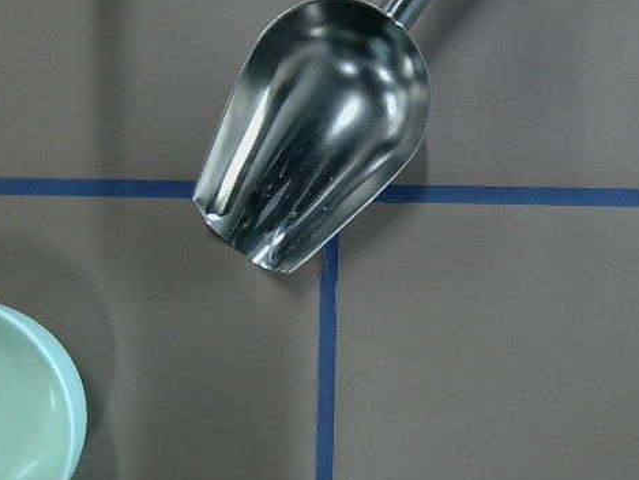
The distance between the lens and the metal scoop @ [314, 191] is 0.338 m.
The distance between the lens and point [482, 198] is 0.348 m.
In this image, the depth of point [71, 449] is roughly 0.341 m.
Point [100, 202] has a depth from the camera of 0.372 m.
